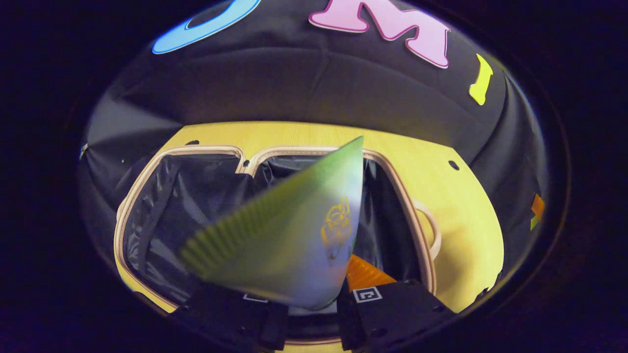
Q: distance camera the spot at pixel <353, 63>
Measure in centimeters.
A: 21.9 centimeters.
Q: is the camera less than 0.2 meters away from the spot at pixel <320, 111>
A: No.
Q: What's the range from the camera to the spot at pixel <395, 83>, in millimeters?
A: 259 millimeters.
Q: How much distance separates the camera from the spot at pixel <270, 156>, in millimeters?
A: 250 millimeters.
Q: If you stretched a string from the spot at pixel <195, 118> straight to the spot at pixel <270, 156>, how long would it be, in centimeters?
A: 33.0 centimeters.
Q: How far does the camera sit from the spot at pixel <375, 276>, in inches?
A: 3.4 inches.
